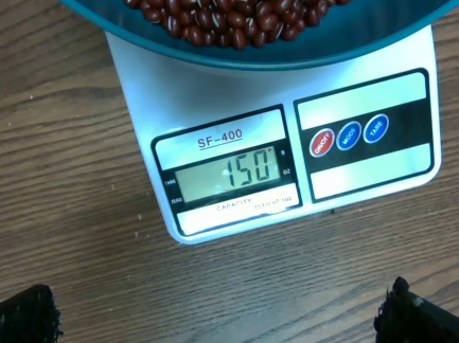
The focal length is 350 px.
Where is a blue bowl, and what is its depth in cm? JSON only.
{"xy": [374, 10], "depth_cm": 12.1}
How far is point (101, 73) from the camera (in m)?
0.185
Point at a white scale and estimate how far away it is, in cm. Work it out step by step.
Position in the image: (272, 146)
Edge pixels: (138, 139), (439, 132)
Span in the image = sqrt((439 - 138)^2 + (139 - 132)^2) = 301 px
True span: about 15.5 cm
Distance = focal length * true span / span in the image = 350 * 15.5 / 301 = 18.0 cm
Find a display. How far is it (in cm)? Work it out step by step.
Position in the image: (237, 172)
Edge pixels: (180, 186), (277, 161)
Span in the image = sqrt((277 - 180)^2 + (186 - 161)^2) = 100 px
True span: about 5.2 cm
Distance = focal length * true span / span in the image = 350 * 5.2 / 100 = 18.2 cm
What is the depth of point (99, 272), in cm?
20.5
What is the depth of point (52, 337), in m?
0.096
